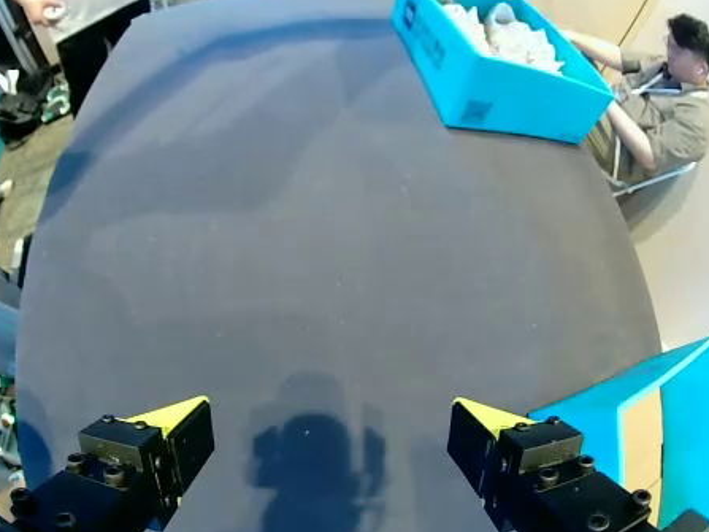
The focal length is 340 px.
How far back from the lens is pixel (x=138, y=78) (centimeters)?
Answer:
46.6
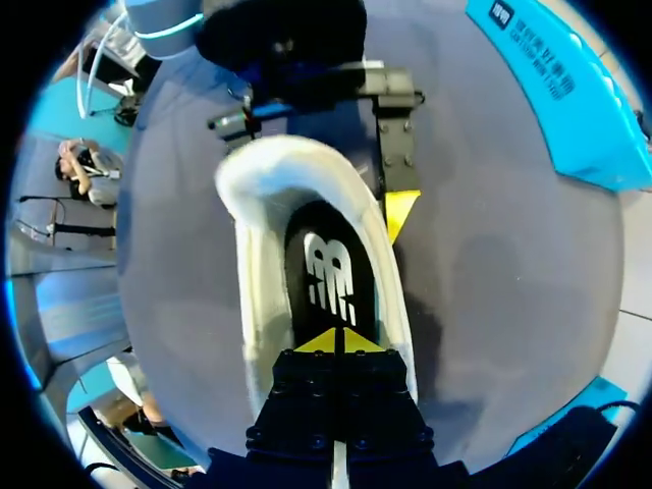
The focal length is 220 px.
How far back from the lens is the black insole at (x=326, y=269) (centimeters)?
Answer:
12.1
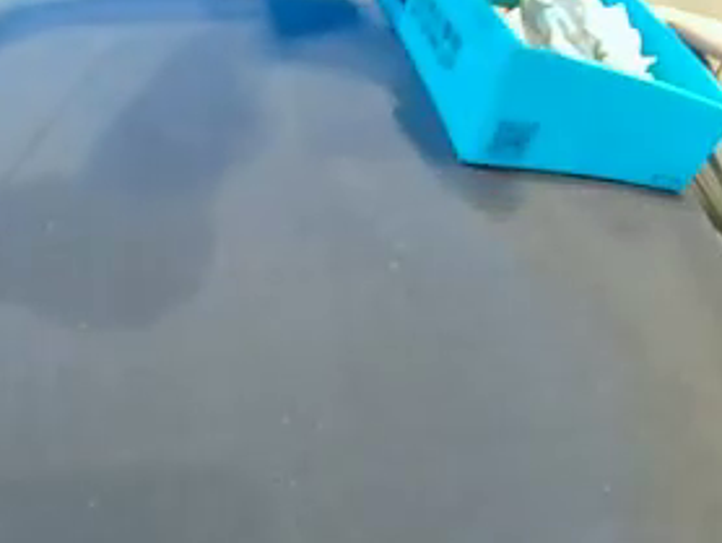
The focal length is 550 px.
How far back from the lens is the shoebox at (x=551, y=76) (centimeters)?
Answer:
43.0
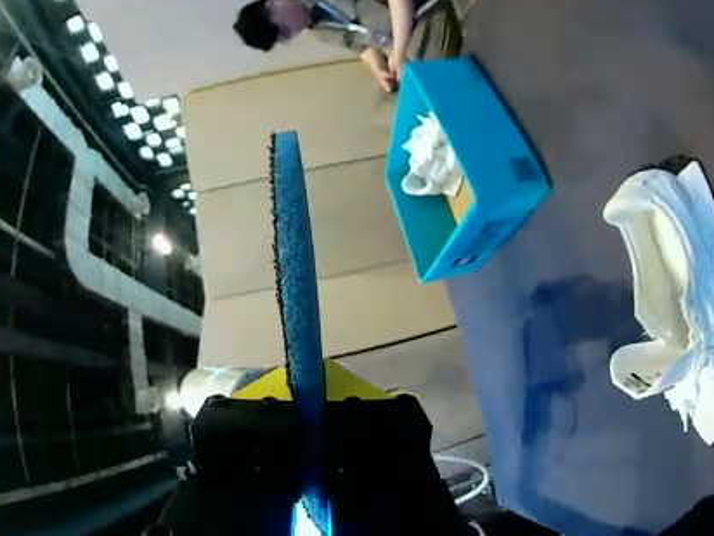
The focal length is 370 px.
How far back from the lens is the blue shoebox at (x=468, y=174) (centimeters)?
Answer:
48.8
